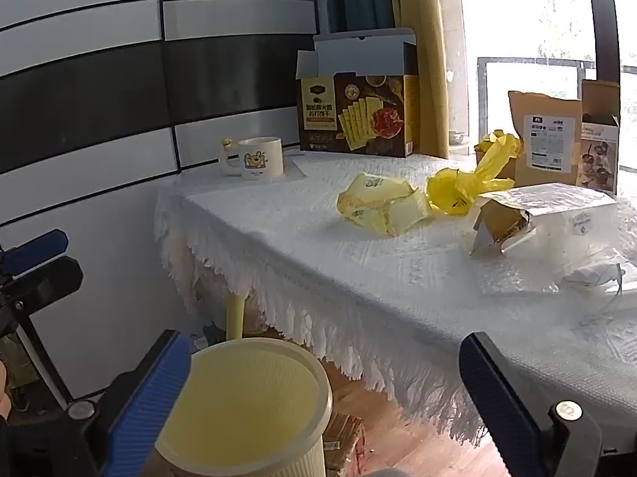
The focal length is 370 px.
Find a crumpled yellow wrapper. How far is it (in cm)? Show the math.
Position in the image: (383, 205)
Endpoints: (337, 199), (429, 211)
Span in pixels = sqrt((429 - 337)^2 + (211 - 199)^2) = 93 px
Actual span: about 12.7 cm
Distance from the camera = focal length * actual span / span in pixels = 370 * 12.7 / 93 = 50.5 cm
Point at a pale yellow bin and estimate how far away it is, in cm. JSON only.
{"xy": [252, 423], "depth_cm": 46.7}
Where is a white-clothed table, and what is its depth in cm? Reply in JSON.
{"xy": [318, 262], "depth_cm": 41.4}
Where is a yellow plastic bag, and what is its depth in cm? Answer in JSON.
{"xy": [461, 184], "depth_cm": 48.2}
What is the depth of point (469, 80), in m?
2.275
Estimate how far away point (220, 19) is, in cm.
90.5
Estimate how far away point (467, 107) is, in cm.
233.6
